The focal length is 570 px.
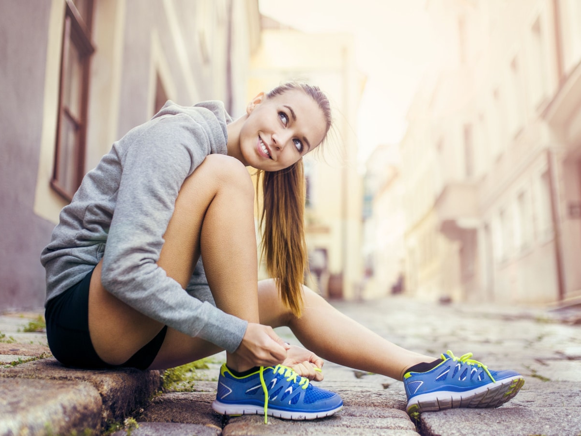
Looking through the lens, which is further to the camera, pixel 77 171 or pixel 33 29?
pixel 77 171

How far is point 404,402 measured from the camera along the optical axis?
190 cm

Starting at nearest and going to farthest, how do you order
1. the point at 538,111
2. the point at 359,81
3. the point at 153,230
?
the point at 153,230
the point at 538,111
the point at 359,81

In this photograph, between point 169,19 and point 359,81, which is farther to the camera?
point 359,81

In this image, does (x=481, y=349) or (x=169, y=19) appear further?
(x=169, y=19)

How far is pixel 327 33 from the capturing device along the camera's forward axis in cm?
2025

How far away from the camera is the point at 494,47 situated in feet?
46.1

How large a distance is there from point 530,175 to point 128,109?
8.63m

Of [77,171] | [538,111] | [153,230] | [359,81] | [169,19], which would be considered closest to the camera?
[153,230]

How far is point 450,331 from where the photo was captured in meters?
5.36

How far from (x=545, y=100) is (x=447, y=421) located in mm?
9845

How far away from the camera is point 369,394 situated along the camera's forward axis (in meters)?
2.06

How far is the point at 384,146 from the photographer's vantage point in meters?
47.3

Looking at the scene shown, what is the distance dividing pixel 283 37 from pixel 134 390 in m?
19.4

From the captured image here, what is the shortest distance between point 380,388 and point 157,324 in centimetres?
107

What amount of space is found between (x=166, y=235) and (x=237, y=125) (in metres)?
0.55

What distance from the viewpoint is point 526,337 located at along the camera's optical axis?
4.74m

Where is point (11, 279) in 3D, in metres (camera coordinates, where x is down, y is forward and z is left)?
(0.36, 3.33, 1.64)

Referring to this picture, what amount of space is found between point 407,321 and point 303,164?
5.28 meters

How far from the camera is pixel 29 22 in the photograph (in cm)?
331

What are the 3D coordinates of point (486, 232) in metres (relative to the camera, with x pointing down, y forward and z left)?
(0.39, 15.38, -5.33)

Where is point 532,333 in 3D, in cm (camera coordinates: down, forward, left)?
(106, 521, -223)

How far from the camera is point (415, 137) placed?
1055 inches
